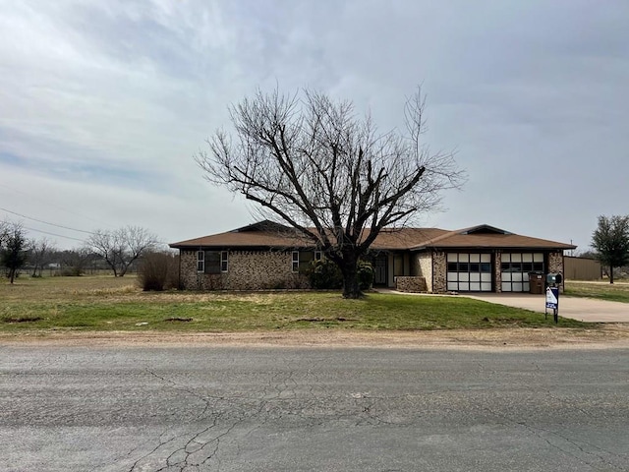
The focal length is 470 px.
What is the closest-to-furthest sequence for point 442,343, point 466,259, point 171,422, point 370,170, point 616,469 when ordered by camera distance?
point 616,469 < point 171,422 < point 442,343 < point 370,170 < point 466,259

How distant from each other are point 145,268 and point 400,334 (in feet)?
71.1

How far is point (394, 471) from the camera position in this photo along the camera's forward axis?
3812mm

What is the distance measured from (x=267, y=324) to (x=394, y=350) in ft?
15.7

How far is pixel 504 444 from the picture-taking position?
14.3ft

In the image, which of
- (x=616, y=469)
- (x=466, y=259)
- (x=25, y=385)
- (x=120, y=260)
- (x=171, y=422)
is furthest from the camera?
(x=120, y=260)

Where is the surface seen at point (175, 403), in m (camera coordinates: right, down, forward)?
(-1.64, 1.97, 5.57)

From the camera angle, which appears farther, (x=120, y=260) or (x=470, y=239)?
(x=120, y=260)

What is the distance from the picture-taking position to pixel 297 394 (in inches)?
235

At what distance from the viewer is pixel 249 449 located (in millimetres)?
4199

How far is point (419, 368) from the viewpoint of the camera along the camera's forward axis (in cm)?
762

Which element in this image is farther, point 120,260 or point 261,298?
point 120,260

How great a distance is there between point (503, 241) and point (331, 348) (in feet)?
70.8

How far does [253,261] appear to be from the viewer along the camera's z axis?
29.7 m

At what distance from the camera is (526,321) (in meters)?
14.4

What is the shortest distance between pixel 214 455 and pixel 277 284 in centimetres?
2550

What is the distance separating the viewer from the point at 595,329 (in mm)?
12922

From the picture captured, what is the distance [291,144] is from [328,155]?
1.64 metres

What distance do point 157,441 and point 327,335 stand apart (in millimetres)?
7157

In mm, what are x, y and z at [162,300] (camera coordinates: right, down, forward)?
(-6773, 2871, 21109)

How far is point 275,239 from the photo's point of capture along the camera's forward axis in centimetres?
2995

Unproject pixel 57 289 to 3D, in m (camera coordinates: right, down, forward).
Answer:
(-16.97, 3.54, 31.25)
